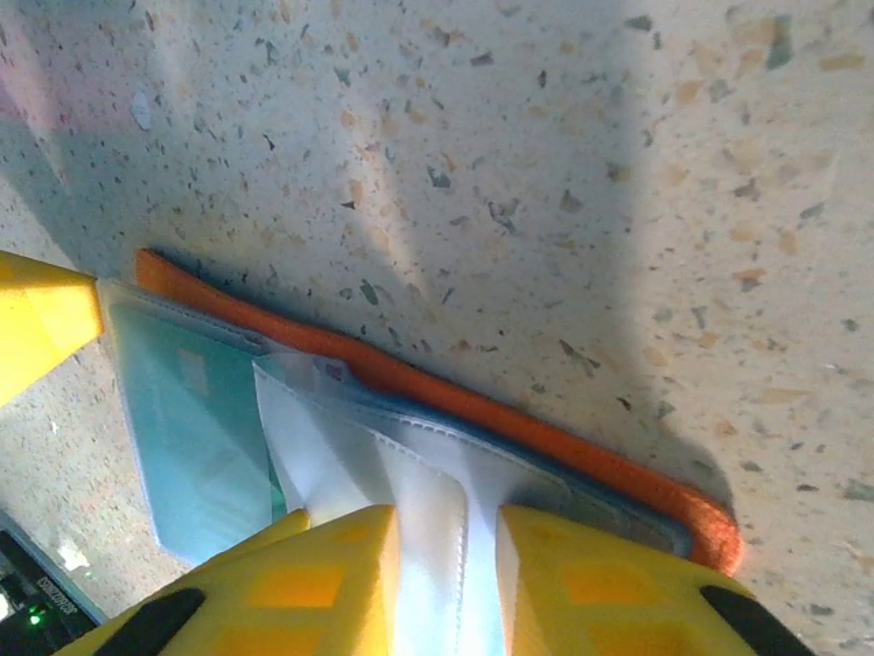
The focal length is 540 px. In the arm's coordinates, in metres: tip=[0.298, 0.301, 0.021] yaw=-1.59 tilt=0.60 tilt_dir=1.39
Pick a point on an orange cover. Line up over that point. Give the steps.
Orange cover: pixel (546, 431)
Going straight down, the gripper lands at: (453, 525)
Gap right in the image ≈ 0.014 m
Gap up in the image ≈ 0.020 m
Image right, in the arm's axes = (cos(yaw), sin(yaw)) = (cos(-1.59), sin(-1.59)) = (-0.019, -1.000)
Image up, in the arm's axes = (-sin(yaw), cos(yaw)) = (1.000, -0.019)
Move = gap right · image right + gap up · image up = 0.014 · (-0.019, -1.000) + 0.020 · (1.000, -0.019) = (0.020, -0.014) m
Goal = tip + move = (0.298, 0.301) + (0.020, -0.014) = (0.318, 0.287) m
Length of the move = √(0.020² + (-0.014)²) = 0.024 m
Lined up already (within 0.02 m)? 0.024 ≥ 0.02, so no
